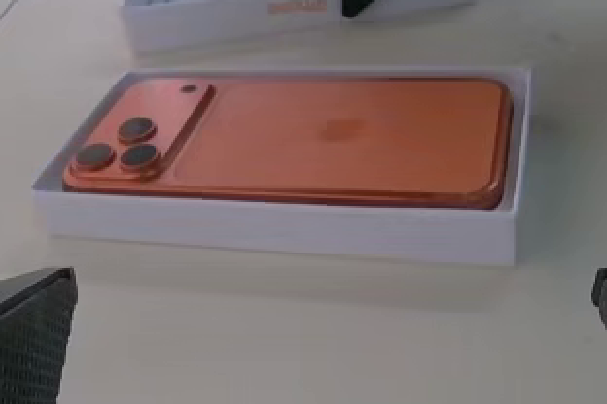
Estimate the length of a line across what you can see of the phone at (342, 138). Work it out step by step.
Physical span ≈ 15.8 cm
Edge pixels: (91, 130), (507, 144)
Span in pixels = √((507 − 91)² + (144 − 130)²) = 416 px
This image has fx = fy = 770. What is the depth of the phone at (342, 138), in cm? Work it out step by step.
Distance = focal length × physical span ÷ span in pixels = 770 × 15.8 ÷ 416 = 29.2 cm
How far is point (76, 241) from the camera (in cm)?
29.6
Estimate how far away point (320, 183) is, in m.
0.25
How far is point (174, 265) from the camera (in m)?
0.28
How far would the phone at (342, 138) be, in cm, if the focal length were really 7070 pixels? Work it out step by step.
Distance = focal length × physical span ÷ span in pixels = 7070 × 15.8 ÷ 416 = 268.5 cm
